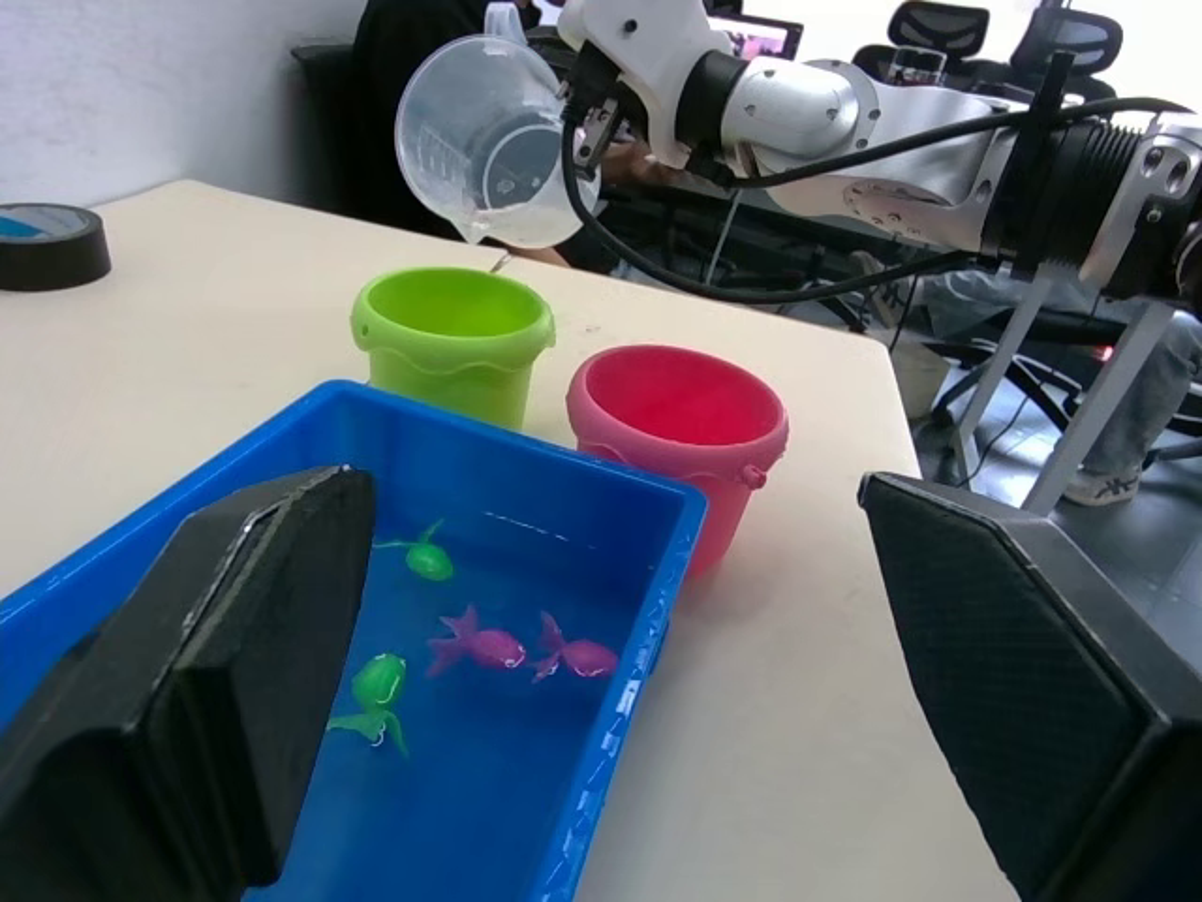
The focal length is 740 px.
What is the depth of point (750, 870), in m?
0.240
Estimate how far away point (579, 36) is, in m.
0.310
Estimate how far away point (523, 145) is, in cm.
36.3
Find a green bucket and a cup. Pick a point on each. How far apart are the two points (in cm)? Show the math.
Green bucket: pixel (455, 339), depth: about 35.6 cm
Cup: pixel (485, 149), depth: about 37.3 cm
Difference in the image plane: about 10.1 cm
Depth difference = 37.3 - 35.6 = 1.7 cm
Straight-line distance = sqrt(difference in the image plane^2 + depth difference^2) = sqrt(10.1^2 + 1.7^2) = 10.2 cm
